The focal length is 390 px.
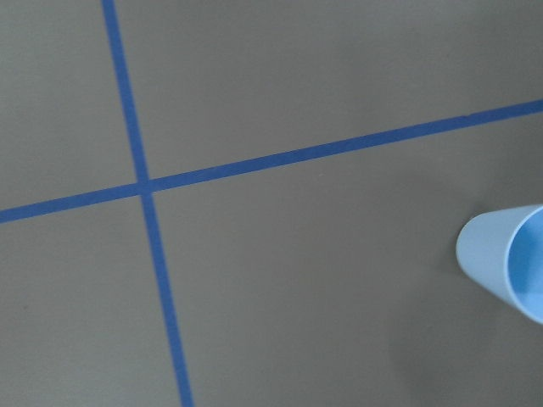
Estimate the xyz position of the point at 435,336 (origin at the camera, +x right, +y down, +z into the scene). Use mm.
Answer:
(133, 107, 320)

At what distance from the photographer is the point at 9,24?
304mm

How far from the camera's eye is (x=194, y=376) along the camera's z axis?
31.4 centimetres

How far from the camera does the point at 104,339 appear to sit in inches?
12.29

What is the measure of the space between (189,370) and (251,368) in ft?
0.162

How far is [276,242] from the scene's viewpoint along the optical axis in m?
0.313

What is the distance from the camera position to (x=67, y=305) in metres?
0.311

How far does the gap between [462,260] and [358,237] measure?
80 mm

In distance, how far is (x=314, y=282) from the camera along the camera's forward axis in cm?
31.5

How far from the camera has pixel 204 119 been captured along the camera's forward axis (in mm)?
310

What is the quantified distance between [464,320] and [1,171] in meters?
0.387

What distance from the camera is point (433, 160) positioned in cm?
31.7

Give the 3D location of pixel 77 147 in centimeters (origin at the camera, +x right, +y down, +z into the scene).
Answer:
(-15.1, -4.5, 30.7)

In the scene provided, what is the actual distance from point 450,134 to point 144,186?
0.248 meters

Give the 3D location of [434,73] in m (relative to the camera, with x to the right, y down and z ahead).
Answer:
(0.131, -0.106, 0.317)

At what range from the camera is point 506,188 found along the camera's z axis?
0.320m

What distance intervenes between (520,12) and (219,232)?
304 mm

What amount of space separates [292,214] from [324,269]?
1.99 inches
